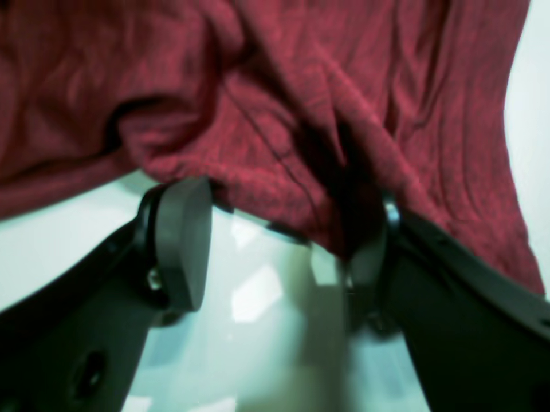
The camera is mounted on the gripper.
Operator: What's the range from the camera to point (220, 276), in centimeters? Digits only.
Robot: 12
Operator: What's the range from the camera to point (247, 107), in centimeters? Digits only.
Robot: 12
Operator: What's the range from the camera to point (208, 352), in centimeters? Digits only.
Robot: 12
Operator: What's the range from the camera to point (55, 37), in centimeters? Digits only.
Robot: 12
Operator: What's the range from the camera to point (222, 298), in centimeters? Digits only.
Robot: 12
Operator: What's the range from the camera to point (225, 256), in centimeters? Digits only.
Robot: 12
